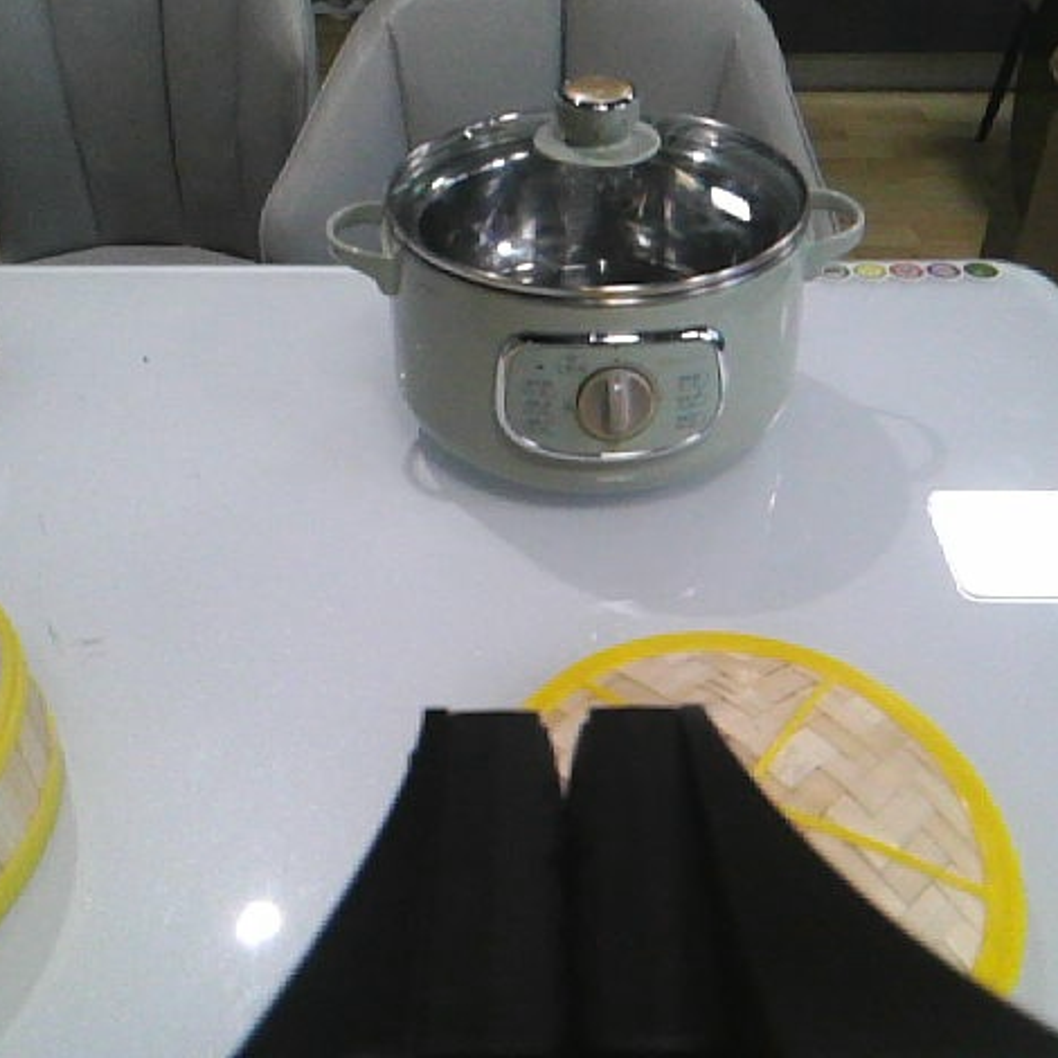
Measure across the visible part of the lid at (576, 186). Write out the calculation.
Physical size ≈ 23.0 cm
Endpoints: (399, 171), (805, 207)
Size in the image = sqrt((805 - 399)^2 + (207 - 171)^2) = 408 px
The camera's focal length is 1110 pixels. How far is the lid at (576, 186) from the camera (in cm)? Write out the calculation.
Depth = focal length * physical size / size in the image = 1110 * 23.0 / 408 = 62.6 cm
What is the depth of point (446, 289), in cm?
56.9
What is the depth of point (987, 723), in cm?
51.6
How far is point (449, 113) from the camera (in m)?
0.93
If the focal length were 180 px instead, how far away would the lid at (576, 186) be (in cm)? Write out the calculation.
Depth = focal length * physical size / size in the image = 180 * 23.0 / 408 = 10.1 cm
